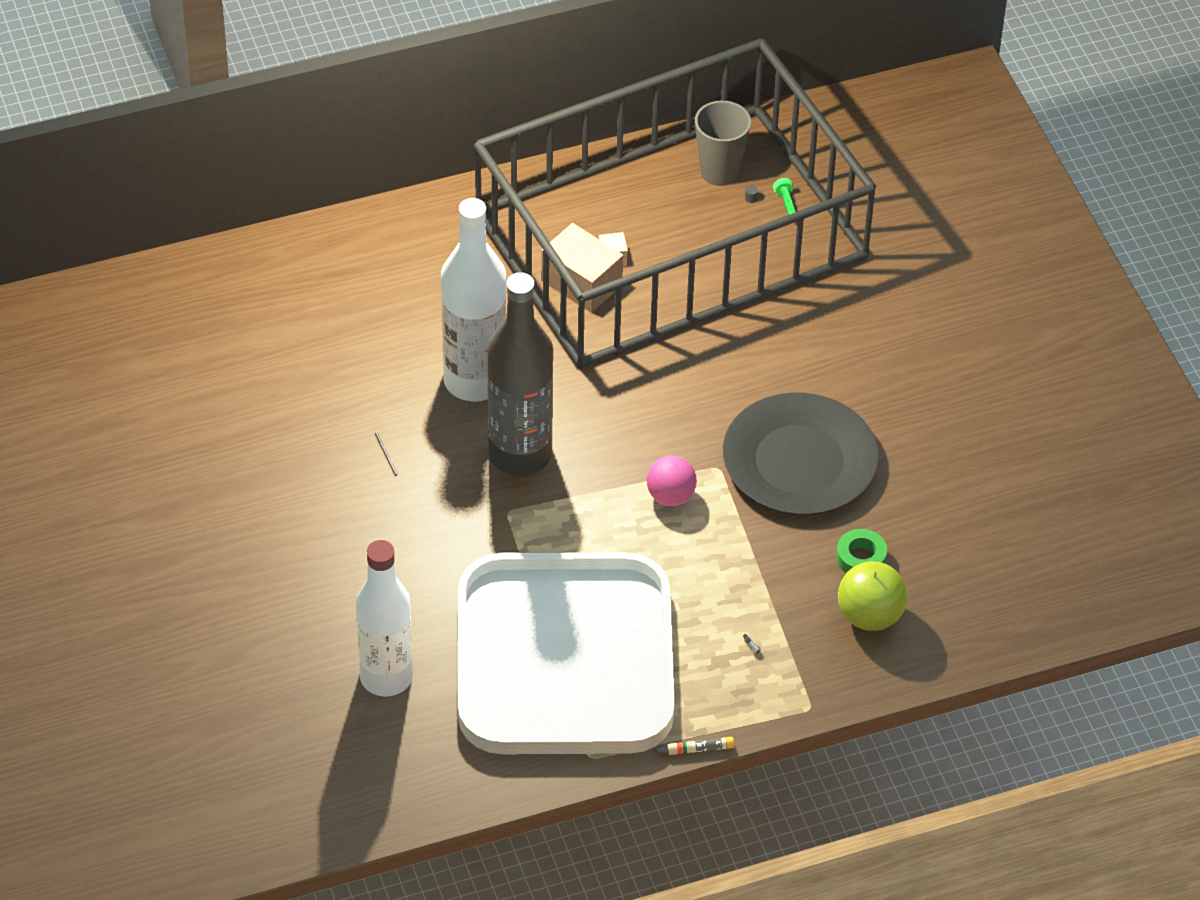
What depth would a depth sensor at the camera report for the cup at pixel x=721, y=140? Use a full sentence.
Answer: In this image, the depth of the cup at pixel x=721, y=140 is roughly 15.4ft.
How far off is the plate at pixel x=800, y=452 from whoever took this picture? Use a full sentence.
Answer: In camera coordinates, the plate at pixel x=800, y=452 has a depth of 14.7ft.
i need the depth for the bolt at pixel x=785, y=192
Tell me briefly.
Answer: The bolt at pixel x=785, y=192 is at a depth of 15.5ft.
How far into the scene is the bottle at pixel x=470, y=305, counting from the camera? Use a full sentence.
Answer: In camera coordinates, the bottle at pixel x=470, y=305 has a depth of 14.4ft.
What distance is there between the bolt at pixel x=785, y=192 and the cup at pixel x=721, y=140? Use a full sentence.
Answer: Measured point to point, the bolt at pixel x=785, y=192 and the cup at pixel x=721, y=140 are 0.4ft apart.
